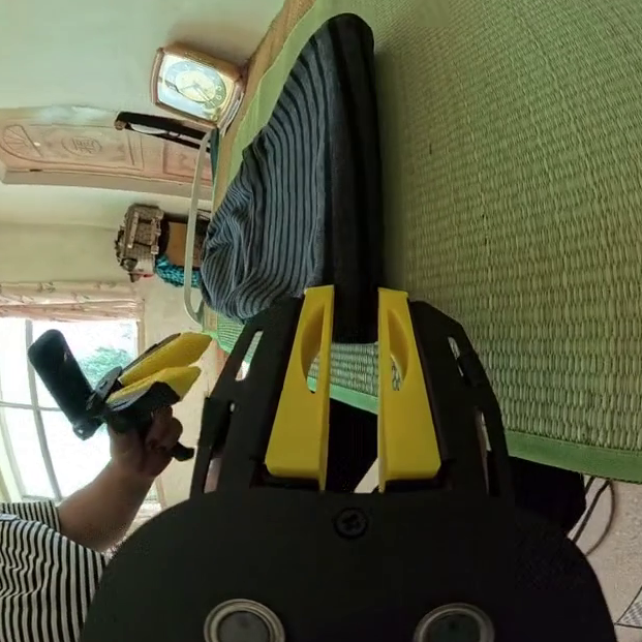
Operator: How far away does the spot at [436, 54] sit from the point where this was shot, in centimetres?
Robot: roughly 12.0 centimetres
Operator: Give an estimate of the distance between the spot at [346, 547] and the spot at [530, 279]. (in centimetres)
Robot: roughly 10.7 centimetres
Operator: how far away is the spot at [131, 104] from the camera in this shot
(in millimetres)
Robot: roughly 726 millimetres
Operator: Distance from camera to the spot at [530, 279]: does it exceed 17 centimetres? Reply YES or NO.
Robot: NO
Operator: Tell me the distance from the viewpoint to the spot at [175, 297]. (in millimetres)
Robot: roughly 2297 millimetres
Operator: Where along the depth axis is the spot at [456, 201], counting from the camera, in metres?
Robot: roughly 0.122 metres
